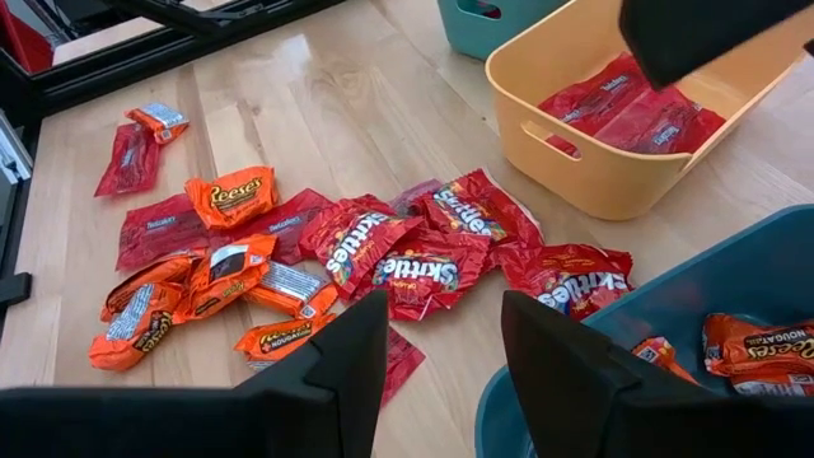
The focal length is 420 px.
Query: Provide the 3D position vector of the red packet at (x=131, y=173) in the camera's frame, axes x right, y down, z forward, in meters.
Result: (-0.268, -0.056, 0.397)
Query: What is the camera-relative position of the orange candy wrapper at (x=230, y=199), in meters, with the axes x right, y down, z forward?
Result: (-0.144, -0.026, 0.334)
